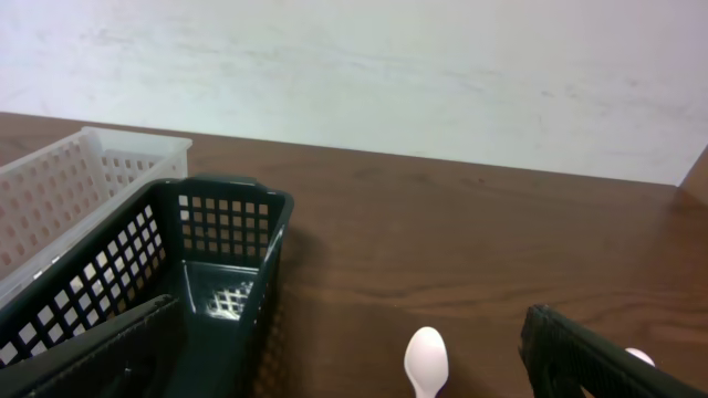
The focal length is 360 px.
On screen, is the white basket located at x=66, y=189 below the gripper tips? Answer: no
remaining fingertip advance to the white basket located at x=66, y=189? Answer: 24.5 cm
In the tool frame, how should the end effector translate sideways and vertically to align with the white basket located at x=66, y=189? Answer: 27.9 cm left, 6.6 cm down
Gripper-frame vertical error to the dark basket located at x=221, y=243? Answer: 11.2 cm down
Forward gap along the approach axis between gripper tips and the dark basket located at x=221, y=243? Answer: 22.2 cm
